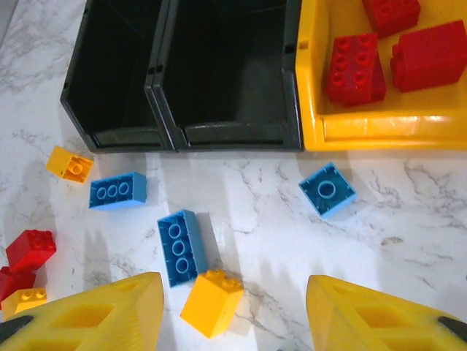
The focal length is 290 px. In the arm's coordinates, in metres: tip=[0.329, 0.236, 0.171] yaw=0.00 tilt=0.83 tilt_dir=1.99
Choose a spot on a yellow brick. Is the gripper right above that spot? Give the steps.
Yellow brick: pixel (211, 302)
Going straight down, the gripper lands at: (314, 278)
Offset right in the picture: about -0.075 m
Offset up in the picture: about -0.018 m
Picture right, in the arm's axes = (cos(yaw), sin(yaw)) = (cos(0.00), sin(0.00)) = (1.000, 0.000)
Picture up, in the arm's axes = (-sin(yaw), cos(yaw)) = (0.000, 1.000)
Move = offset right * picture right + offset up * picture up = -0.075 * (1.000, 0.000) + (-0.018) * (0.000, 1.000) = (-0.075, -0.018) m
Target = tip + move = (0.329, 0.236) + (-0.075, -0.018) = (0.254, 0.218) m
Distance to move = sqrt((-0.075)^2 + (-0.018)^2) = 0.077 m
Lined up (within 0.02 m)? 0.077 >= 0.02, so no
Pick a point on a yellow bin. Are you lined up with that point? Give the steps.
Yellow bin: pixel (379, 128)
Going straight down, the gripper lands at: (314, 278)
Offset right in the picture: about 0.059 m
Offset up in the picture: about 0.099 m
Picture right, in the arm's axes = (cos(yaw), sin(yaw)) = (cos(0.00), sin(0.00)) = (1.000, 0.000)
Picture up, in the arm's axes = (-sin(yaw), cos(yaw)) = (0.000, 1.000)
Move = offset right * picture right + offset up * picture up = 0.059 * (1.000, 0.000) + 0.099 * (0.000, 1.000) = (0.059, 0.099) m
Target = tip + move = (0.329, 0.236) + (0.059, 0.099) = (0.388, 0.335) m
Distance to move = sqrt(0.059^2 + 0.099^2) = 0.115 m
Lined up (within 0.02 m)? 0.115 >= 0.02, so no
